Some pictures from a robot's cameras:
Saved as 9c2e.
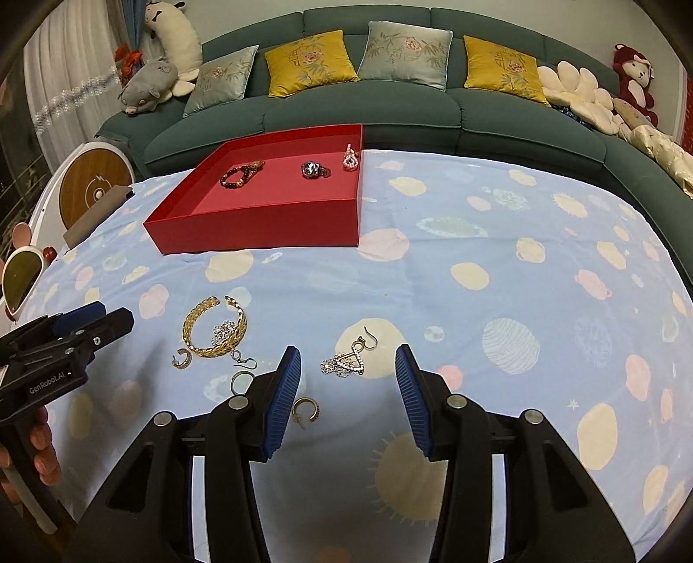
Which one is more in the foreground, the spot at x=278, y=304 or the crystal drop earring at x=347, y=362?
The crystal drop earring at x=347, y=362 is the nearer one.
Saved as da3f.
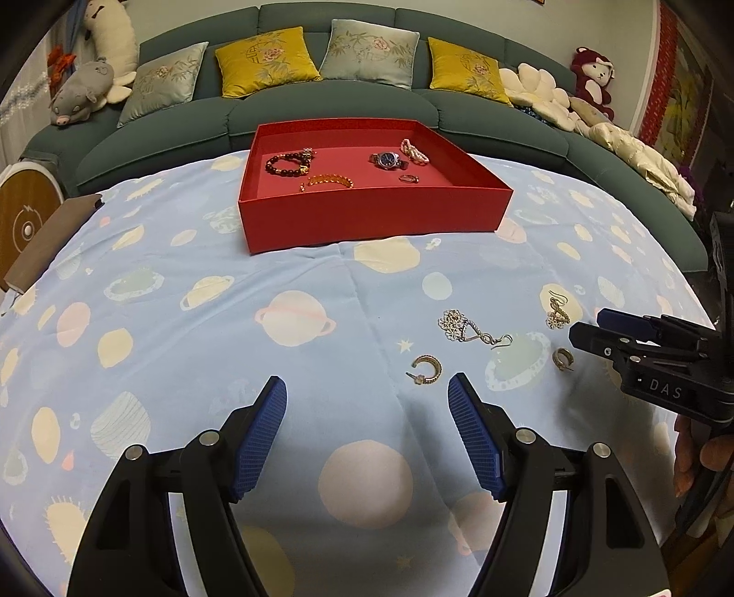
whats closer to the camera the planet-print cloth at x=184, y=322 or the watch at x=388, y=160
The planet-print cloth, by the look of it.
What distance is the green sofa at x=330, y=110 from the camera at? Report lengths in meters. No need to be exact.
That's 0.73m.
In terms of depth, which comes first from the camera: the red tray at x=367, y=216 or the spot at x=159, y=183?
The red tray at x=367, y=216, I think.
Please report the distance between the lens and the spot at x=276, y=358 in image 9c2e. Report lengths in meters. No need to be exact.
0.18m or so.
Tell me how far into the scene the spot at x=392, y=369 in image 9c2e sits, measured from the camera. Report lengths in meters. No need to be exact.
It's 0.17m away.
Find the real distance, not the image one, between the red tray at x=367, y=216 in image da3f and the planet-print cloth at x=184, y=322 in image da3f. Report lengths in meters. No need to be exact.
The distance is about 0.16m.
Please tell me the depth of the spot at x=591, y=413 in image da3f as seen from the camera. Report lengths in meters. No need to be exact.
That's 0.15m.
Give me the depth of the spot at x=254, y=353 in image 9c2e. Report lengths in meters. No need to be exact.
It's roughly 0.18m from the lens.
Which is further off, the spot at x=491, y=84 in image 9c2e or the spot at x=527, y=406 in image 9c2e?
The spot at x=491, y=84 in image 9c2e, I'd say.
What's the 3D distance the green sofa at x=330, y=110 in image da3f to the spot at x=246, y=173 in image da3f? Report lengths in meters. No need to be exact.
Around 0.72m, point to point.
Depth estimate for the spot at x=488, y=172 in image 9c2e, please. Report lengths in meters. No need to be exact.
About 0.33m from the camera.
